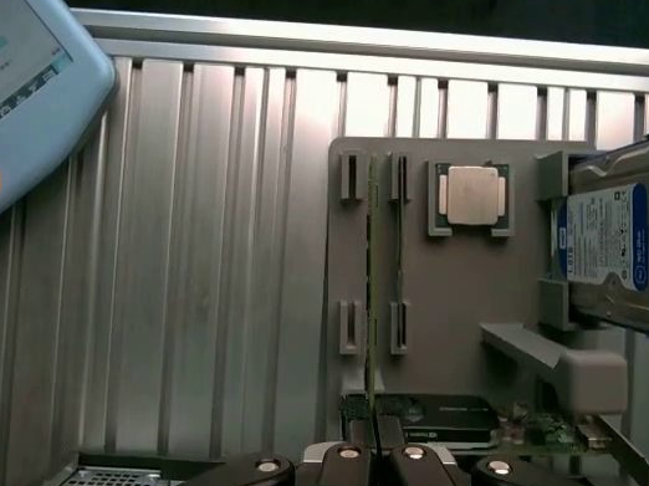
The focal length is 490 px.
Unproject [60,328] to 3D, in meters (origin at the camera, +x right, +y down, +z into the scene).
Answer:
(-0.200, 0.065, 0.379)

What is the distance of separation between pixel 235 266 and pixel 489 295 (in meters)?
0.194

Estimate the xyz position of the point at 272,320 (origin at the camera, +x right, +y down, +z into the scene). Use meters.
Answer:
(-0.039, 0.058, 0.377)

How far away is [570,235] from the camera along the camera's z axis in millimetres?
331

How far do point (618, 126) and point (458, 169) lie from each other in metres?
0.144

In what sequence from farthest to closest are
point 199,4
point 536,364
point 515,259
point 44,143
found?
point 199,4 > point 515,259 > point 44,143 > point 536,364

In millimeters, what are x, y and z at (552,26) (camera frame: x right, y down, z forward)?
(599, -569, 1236)

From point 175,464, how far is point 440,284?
0.235m

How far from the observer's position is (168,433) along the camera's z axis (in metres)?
0.377

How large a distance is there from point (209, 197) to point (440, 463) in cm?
30.8

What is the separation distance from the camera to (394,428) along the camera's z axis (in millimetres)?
130

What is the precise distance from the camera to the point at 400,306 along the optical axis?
352 millimetres

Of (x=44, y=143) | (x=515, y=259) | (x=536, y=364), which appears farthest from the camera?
(x=515, y=259)

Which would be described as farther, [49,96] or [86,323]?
[86,323]

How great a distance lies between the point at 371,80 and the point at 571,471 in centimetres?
34.2

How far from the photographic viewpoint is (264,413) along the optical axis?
1.230ft

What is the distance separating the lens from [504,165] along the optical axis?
1.174 feet

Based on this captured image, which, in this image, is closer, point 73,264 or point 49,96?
point 49,96

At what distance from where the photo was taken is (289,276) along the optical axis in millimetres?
376

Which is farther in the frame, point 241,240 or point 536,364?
point 241,240

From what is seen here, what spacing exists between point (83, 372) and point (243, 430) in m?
0.128

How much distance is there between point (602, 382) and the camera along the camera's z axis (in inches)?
9.07

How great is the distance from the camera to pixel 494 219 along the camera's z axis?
13.93 inches
